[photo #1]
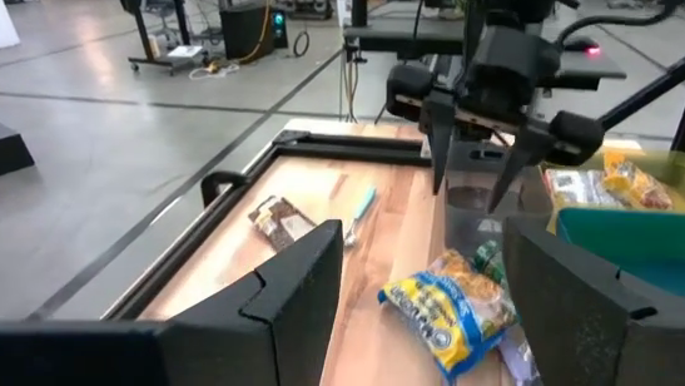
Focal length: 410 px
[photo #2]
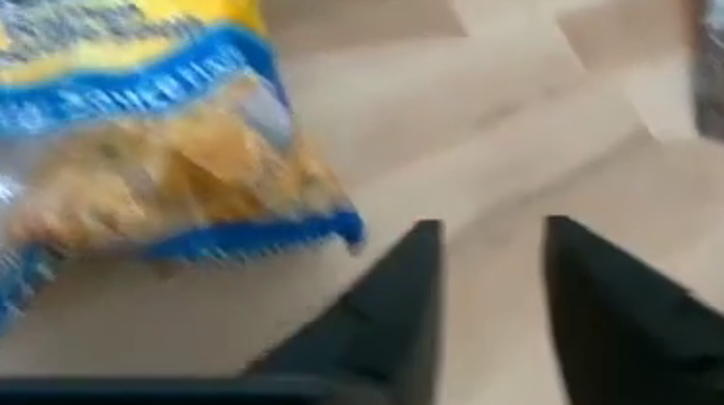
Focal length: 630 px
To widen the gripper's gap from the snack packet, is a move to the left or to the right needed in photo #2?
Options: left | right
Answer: right
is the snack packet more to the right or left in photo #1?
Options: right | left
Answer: right
